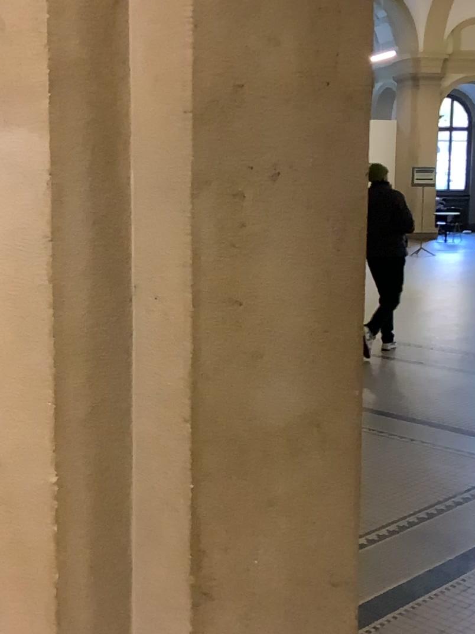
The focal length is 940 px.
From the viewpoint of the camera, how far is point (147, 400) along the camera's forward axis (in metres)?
1.83

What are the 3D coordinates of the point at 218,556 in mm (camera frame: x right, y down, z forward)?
(-39, 476, 1891)

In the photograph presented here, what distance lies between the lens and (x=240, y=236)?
1831 mm

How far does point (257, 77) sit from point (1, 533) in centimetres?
108

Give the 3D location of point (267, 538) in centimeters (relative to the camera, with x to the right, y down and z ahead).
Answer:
(6, 46, 198)

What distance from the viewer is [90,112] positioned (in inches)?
70.2

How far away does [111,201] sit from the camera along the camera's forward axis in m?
1.83

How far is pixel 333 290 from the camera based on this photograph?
2008 millimetres

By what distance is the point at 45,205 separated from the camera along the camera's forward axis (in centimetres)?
171

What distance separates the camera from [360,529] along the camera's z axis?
431cm

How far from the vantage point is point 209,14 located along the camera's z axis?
171 centimetres

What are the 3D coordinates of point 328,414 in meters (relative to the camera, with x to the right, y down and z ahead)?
(0.20, 0.21, 2.06)

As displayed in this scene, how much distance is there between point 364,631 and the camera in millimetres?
3396
